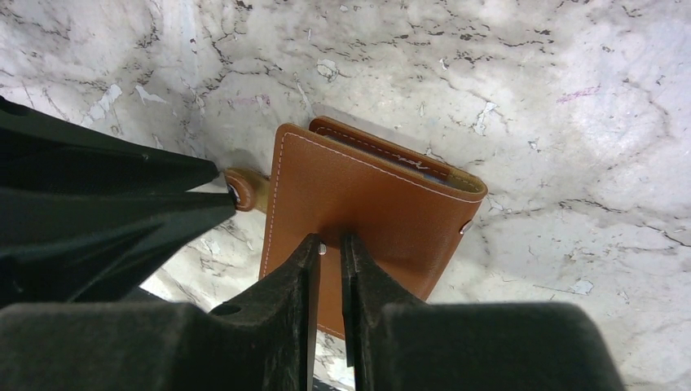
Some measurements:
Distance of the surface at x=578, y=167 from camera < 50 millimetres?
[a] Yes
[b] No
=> b
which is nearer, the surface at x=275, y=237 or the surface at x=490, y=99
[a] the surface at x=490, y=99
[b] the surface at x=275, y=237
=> a
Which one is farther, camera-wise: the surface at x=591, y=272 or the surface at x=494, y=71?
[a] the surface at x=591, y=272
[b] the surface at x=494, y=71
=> a
